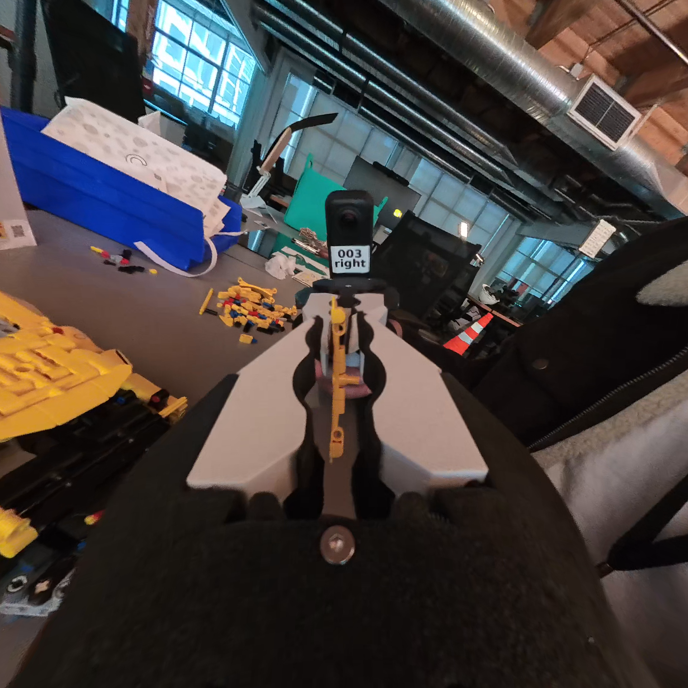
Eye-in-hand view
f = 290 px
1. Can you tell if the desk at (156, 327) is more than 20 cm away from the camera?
Yes
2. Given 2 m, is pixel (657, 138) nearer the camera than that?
No
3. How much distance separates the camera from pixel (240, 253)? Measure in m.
0.670
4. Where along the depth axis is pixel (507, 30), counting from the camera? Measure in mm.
2613
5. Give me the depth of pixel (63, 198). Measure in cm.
40.6
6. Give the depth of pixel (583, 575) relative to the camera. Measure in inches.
2.0
